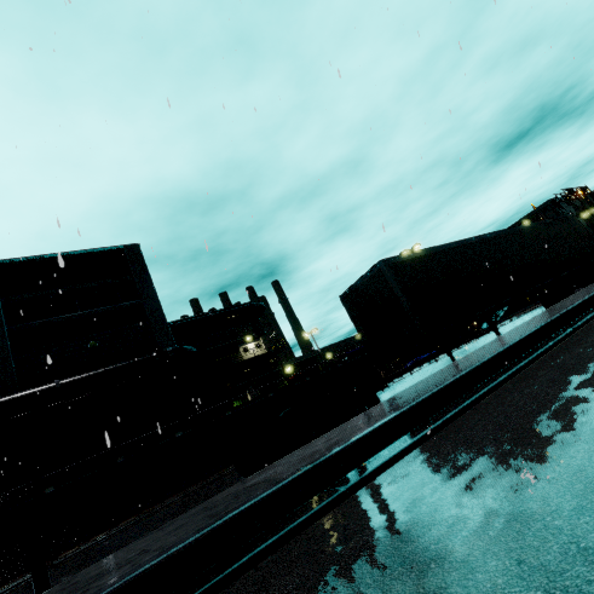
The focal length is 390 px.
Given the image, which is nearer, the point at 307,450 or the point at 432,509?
the point at 432,509

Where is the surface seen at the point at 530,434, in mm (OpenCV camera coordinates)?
(1430, 838, 2479)

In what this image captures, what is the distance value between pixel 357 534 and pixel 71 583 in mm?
3399

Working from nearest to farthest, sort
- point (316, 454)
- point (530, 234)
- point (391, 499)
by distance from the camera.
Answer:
point (391, 499) → point (316, 454) → point (530, 234)

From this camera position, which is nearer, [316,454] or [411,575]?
[411,575]

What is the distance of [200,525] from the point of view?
3502 millimetres

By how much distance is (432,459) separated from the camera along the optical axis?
10.0ft

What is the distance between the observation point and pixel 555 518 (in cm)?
146

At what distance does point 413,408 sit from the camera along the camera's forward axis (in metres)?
4.40

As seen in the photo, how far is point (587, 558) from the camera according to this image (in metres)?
1.19

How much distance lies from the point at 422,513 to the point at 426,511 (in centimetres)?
2

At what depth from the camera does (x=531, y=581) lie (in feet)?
3.96

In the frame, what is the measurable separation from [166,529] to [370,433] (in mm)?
2632

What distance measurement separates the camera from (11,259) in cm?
2137

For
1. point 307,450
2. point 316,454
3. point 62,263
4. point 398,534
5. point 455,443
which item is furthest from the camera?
point 307,450

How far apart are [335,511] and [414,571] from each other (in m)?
1.48

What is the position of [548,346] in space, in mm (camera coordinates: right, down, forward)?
(3502, 672, 5556)

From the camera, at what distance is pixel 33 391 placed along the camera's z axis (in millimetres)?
18019

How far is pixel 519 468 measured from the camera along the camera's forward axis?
80.9 inches

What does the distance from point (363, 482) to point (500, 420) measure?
3.92 ft

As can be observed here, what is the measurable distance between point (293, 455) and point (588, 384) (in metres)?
4.00

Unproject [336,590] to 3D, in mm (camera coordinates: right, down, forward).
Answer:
(166, 1249, 1744)

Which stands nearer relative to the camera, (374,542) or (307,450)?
(374,542)
